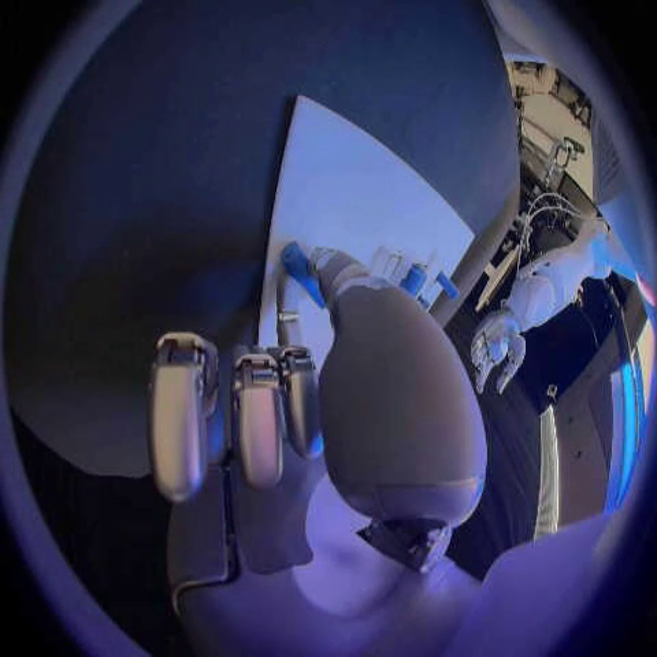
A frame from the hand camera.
Operator: For this image, determine the depth of point (418, 271). Report lengths in centimeters. Just the number.
Robot: 18.2
Operator: Along the viewing direction, how far away is point (418, 143) in centimeters? Just the number.
Robot: 11.0
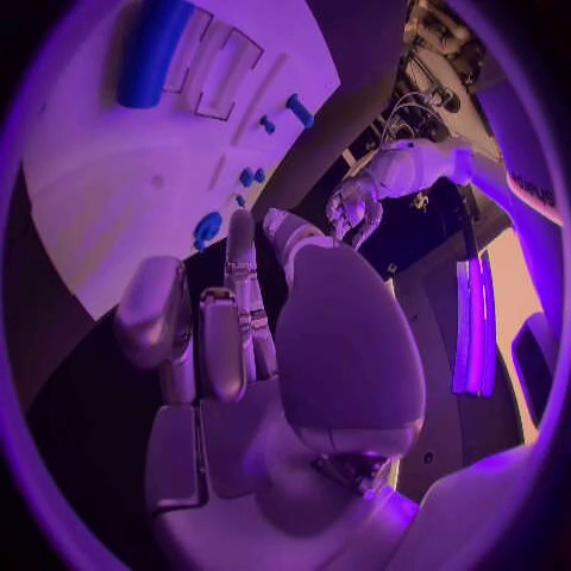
Operator: For this image, determine the depth of point (150, 198). Report lengths in centimeters. Just the number.
Robot: 13.4
Operator: Along the viewing direction, how far away is point (200, 265) in centimeters? Just the number.
Robot: 33.4
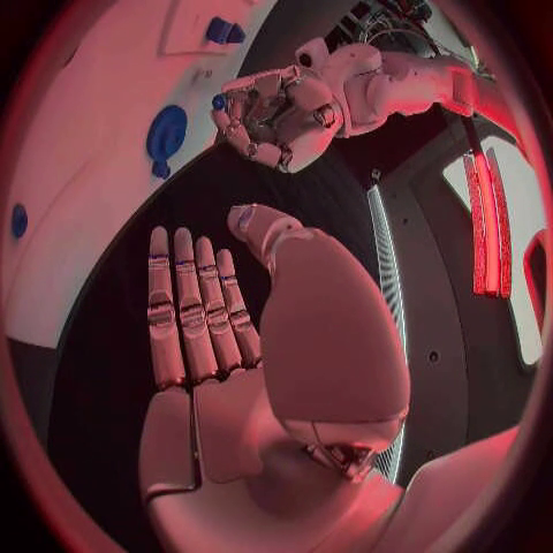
Operator: For this image, determine the depth of point (197, 161). Report lengths in centimeters. Just the number.
Robot: 25.4
Operator: Along the viewing direction, how far away is point (173, 187) in centimeters? Just the number.
Robot: 21.1
